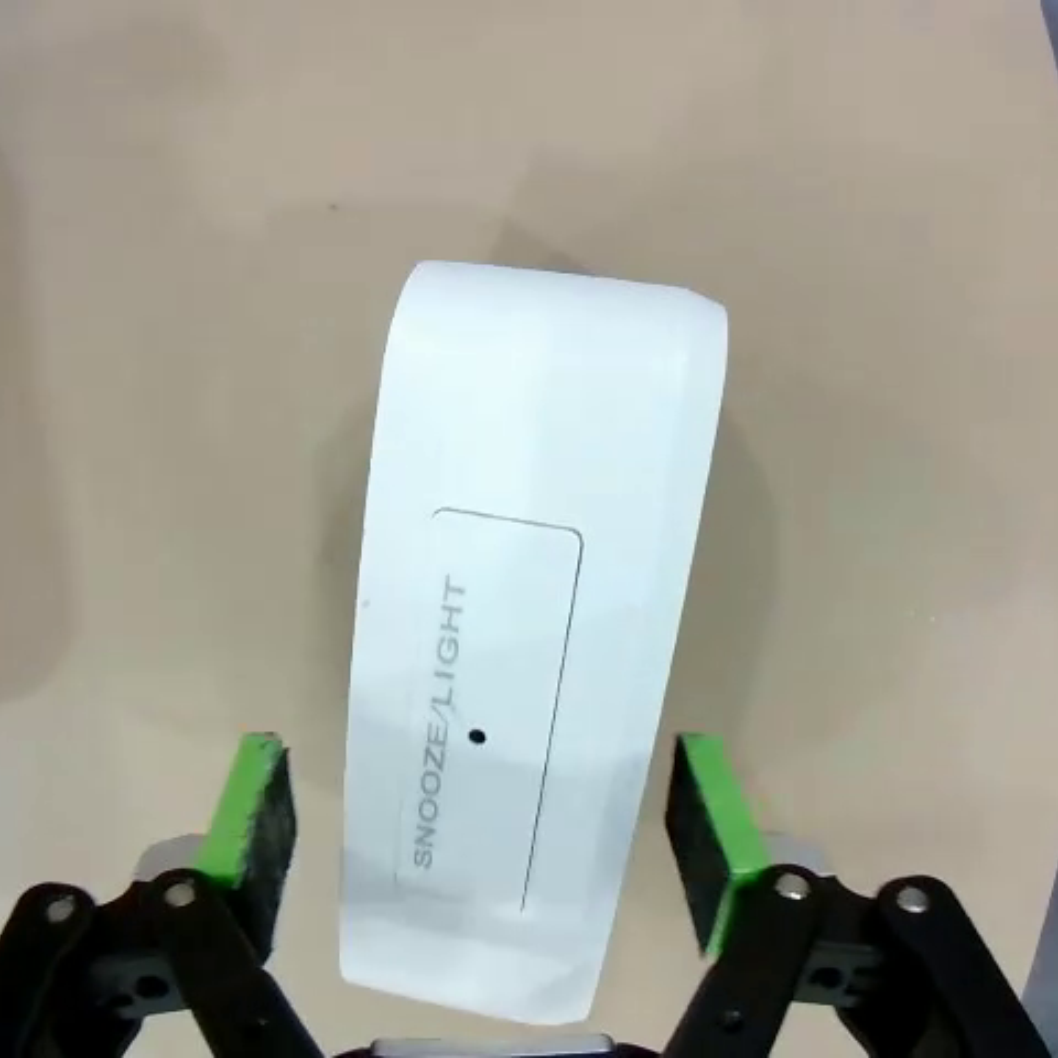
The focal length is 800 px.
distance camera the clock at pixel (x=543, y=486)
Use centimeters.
I'd say 10.7 cm.
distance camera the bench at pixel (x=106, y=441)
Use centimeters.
I'd say 17.7 cm.
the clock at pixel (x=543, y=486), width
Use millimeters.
My estimate is 46 mm.
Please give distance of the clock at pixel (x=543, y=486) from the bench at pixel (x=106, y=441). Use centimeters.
About 13.2 cm, straight-line.
